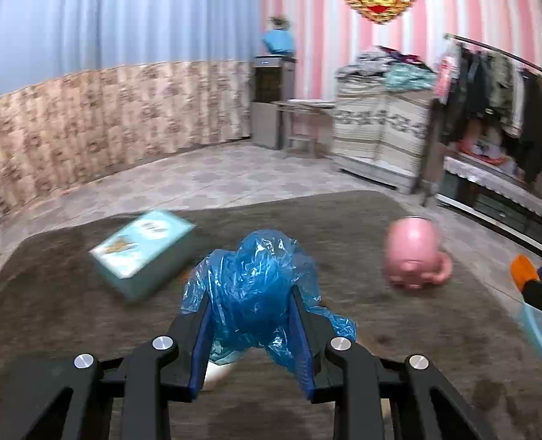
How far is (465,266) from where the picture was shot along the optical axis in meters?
0.34

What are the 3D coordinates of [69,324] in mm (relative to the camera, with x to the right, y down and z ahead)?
(-219, 114, 211)

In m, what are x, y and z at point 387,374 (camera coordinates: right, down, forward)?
(0.036, 0.046, 0.064)

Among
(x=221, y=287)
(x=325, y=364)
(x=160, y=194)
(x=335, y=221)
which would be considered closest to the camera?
(x=325, y=364)

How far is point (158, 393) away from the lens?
0.05 metres

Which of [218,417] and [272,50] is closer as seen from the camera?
[218,417]

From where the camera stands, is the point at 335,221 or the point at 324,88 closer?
the point at 335,221

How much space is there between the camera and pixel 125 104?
1.88 meters

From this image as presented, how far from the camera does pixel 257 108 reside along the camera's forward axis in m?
2.71

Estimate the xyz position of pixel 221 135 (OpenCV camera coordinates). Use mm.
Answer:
(-532, -932, 2779)

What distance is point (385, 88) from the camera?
1650mm

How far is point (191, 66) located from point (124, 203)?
5.013 feet

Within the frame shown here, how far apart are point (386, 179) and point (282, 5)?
2.26 meters

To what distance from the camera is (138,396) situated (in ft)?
0.15

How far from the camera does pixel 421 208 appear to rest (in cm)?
171.4

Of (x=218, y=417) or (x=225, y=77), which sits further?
(x=225, y=77)

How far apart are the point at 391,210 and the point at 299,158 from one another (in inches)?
84.28

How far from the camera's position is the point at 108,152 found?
76.43 inches

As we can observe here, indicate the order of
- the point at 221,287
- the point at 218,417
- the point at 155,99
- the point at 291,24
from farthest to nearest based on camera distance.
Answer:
1. the point at 291,24
2. the point at 155,99
3. the point at 218,417
4. the point at 221,287

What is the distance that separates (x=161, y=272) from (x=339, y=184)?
6.045 feet

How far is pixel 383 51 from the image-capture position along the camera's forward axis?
175.2cm

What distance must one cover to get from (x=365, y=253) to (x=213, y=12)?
2.80 metres

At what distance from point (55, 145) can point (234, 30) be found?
2.10 m
